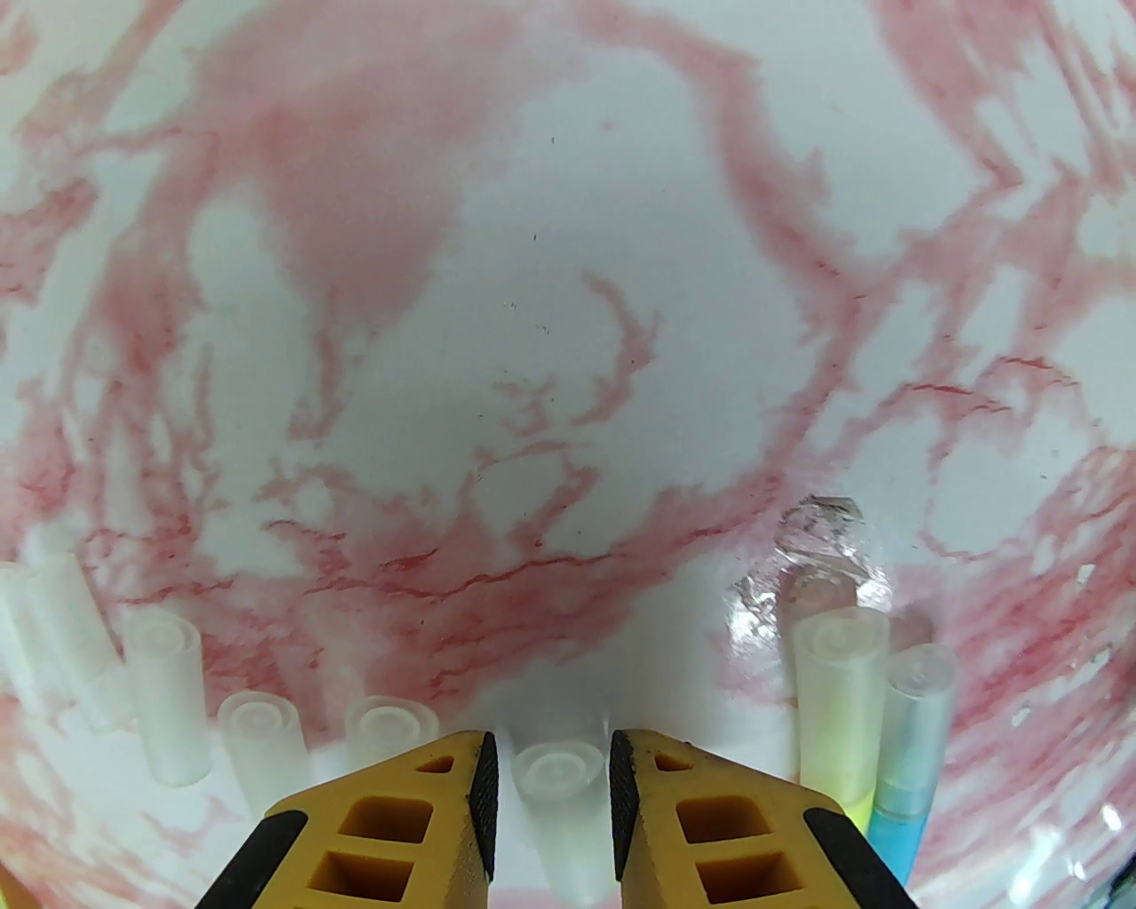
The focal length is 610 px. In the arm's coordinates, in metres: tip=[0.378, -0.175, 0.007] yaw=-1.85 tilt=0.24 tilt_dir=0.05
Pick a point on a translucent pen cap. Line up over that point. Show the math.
Translucent pen cap: pixel (920, 674)
Where the gripper would land: (519, 728)
Error right in the image ≈ 0.070 m
Error up in the image ≈ 0.011 m
Image right, in the arm's axes = (cos(yaw), sin(yaw)) = (cos(-1.85), sin(-1.85)) = (-0.276, -0.961)
Image up, in the arm's axes = (-sin(yaw), cos(yaw)) = (0.961, -0.276)
Move = error right · image right + error up · image up = 0.070 · (-0.276, -0.961) + 0.011 · (0.961, -0.276) = (-0.009, -0.070) m
Target = tip + move = (0.378, -0.175) + (-0.009, -0.070) = (0.369, -0.245) m
Length of the move = √((-0.009)² + (-0.070)²) = 0.071 m
Lined up already (within 0.02 m)? 0.071 ≥ 0.02, so no
